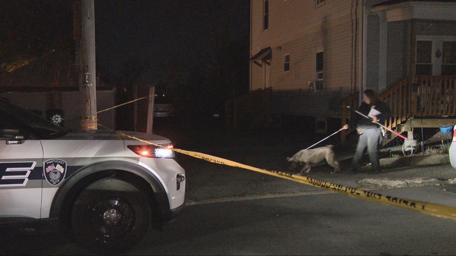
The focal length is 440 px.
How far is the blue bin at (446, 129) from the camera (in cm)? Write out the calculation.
Endpoints: (439, 128), (453, 128)
Physical size ≈ 34.5 cm
Size in pixels = 453 − 439 = 14 px
Distance = focal length × physical size / size in pixels = 440 × 34.5 / 14 = 1084.3 cm
